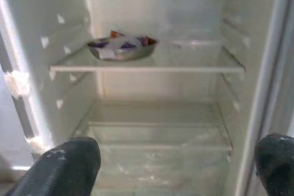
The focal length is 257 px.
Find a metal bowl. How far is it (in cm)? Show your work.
Position in the image: (123, 46)
Edge pixels: (88, 46), (155, 46)
Apparent size = 155 - 88 = 67 px
Real size ≈ 13.7 cm
Distance = focal length * real size / apparent size = 257 * 13.7 / 67 = 52.6 cm
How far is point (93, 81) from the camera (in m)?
0.743
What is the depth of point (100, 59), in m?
0.511
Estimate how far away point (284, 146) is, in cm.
8.5
